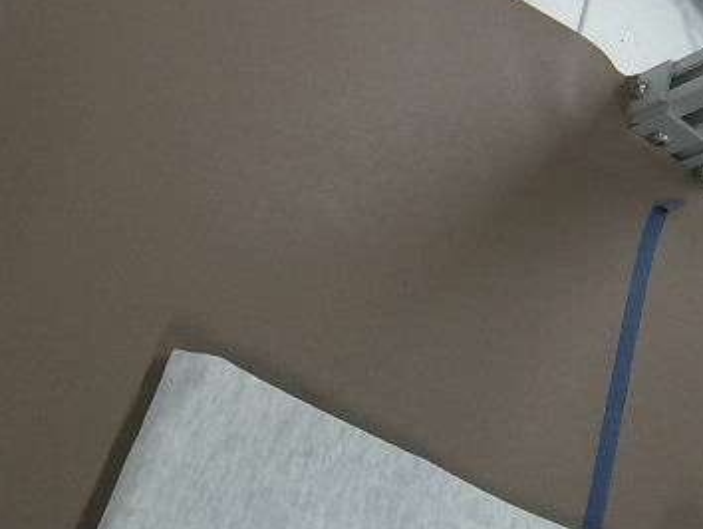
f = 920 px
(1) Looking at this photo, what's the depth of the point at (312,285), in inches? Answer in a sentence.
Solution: The point at (312,285) sits about 14 in away.
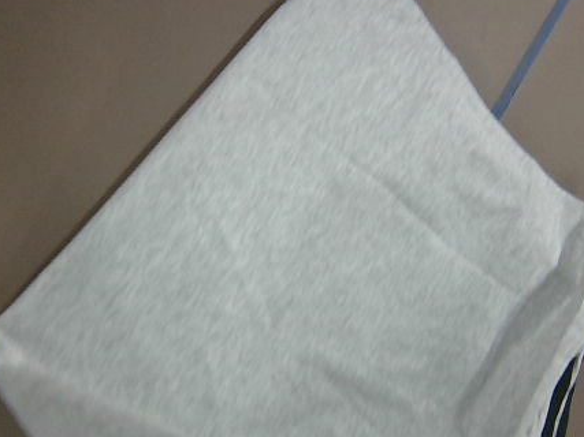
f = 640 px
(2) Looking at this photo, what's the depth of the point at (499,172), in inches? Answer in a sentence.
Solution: The point at (499,172) sits about 17 in away.
